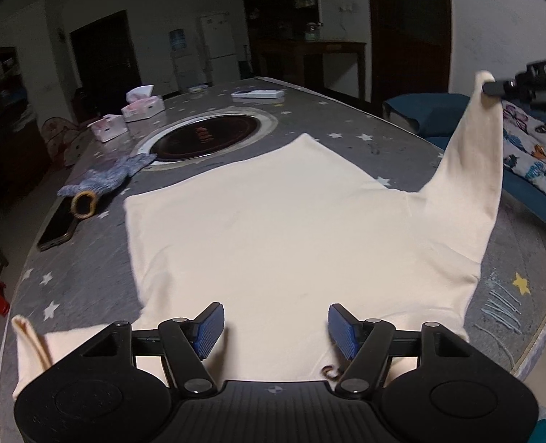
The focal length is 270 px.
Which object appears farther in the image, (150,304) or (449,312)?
(150,304)

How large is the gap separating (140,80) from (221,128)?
14.998 ft

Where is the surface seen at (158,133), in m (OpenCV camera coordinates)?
(-0.281, -0.223, 0.598)

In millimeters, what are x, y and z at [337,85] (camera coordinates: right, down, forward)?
(725, -1573, 2725)

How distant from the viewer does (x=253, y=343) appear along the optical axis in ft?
0.549

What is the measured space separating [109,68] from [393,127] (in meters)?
4.908

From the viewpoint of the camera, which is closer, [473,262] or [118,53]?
[473,262]

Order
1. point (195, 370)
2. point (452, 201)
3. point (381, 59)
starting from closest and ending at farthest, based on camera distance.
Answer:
point (195, 370)
point (452, 201)
point (381, 59)

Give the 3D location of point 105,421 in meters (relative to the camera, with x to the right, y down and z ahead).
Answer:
(-0.035, 0.040, 0.035)

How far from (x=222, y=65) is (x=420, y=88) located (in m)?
3.316

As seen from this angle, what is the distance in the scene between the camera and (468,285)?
16.9cm

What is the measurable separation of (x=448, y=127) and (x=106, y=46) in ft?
16.237

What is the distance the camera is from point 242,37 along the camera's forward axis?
3904 millimetres

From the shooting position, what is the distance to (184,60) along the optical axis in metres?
3.911

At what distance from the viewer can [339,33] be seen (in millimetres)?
2262

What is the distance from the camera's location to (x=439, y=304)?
0.167 meters

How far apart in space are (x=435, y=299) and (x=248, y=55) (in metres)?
4.997

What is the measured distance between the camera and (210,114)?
648mm

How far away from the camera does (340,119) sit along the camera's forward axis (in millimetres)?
503

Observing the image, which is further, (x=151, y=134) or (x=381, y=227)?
(x=151, y=134)

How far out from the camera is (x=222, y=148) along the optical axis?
45.2cm

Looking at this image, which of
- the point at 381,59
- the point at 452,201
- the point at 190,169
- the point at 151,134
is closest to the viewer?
the point at 452,201

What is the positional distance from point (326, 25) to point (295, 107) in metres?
2.675
